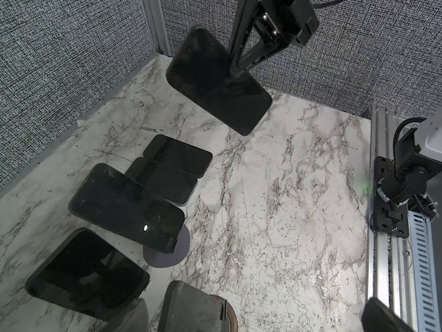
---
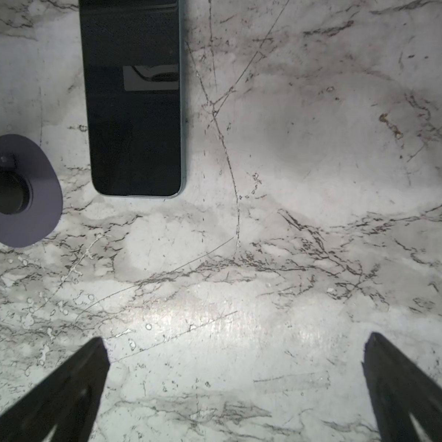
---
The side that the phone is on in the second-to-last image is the left.
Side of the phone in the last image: left.
